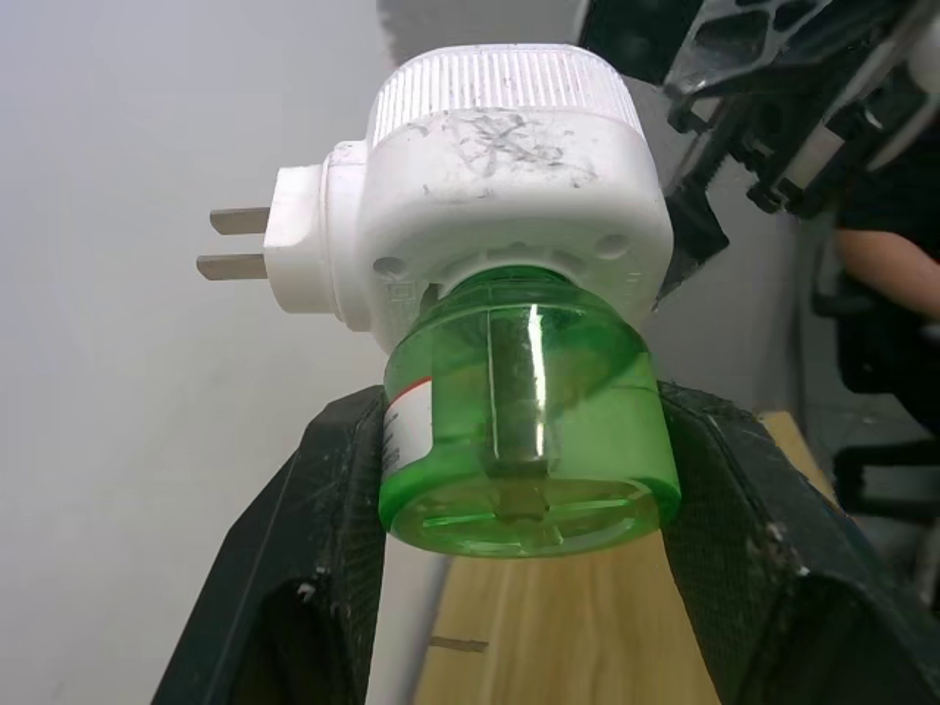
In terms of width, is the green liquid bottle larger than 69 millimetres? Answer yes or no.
no
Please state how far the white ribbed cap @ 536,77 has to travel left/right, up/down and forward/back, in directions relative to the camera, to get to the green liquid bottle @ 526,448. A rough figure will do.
left 4 millimetres, then down 55 millimetres, then back 27 millimetres
